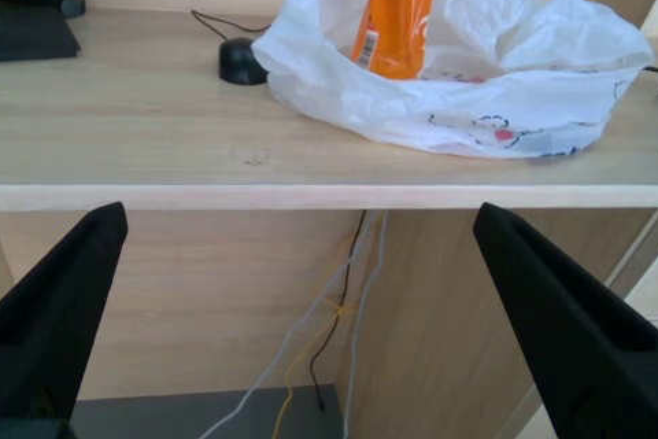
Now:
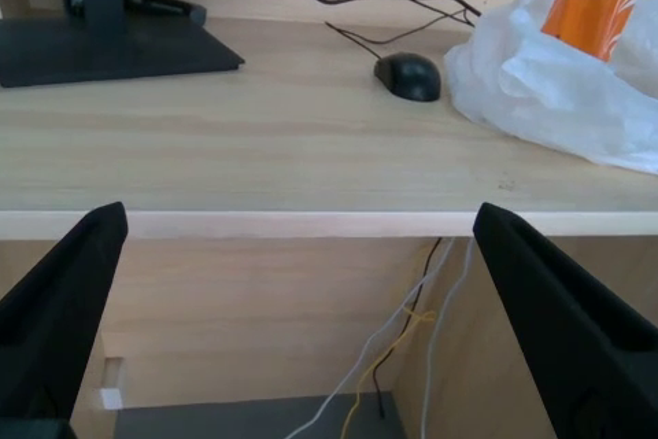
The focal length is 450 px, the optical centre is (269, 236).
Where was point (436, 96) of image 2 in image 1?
[262, 80]
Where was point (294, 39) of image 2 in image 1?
[162, 28]
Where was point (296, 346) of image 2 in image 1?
[229, 337]
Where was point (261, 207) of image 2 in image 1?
out of view
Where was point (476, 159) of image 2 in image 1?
[251, 137]
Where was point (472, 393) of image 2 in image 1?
[387, 383]
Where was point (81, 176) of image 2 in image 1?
out of view
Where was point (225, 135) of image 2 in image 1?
[11, 115]
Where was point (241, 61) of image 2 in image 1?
[79, 48]
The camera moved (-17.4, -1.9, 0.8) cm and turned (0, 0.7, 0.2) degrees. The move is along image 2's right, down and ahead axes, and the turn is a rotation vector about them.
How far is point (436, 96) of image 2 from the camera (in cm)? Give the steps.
In image 1: (262, 80)
Lens distortion: small
Without the rotation = (262, 80) rotated by (0, -0.7, -0.2) degrees = (256, 80)
Disparity in x = 256 - 436 = -180 px
Pixels from centre = 256 - 269 = -13 px
Depth = (focal length * move right - pixels from centre * move ahead) / disparity = (450 * (-17.4) - (-13) * 0.8) / (-180) = (-7830 - (-10.4)) / (-180) = -7819.6 / (-180) = 43.4 cm
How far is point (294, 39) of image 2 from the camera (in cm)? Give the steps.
In image 1: (162, 28)
Lens distortion: small
Without the rotation = (162, 28) rotated by (0, -0.7, -0.2) degrees = (155, 28)
Disparity in x = 155 - 294 = -139 px
Pixels from centre = 155 - 269 = -114 px
Depth = (focal length * move right - pixels from centre * move ahead) / disparity = (450 * (-17.4) - (-114) * 0.8) / (-139) = (-7830 - (-91.2)) / (-139) = -7738.8 / (-139) = 55.7 cm
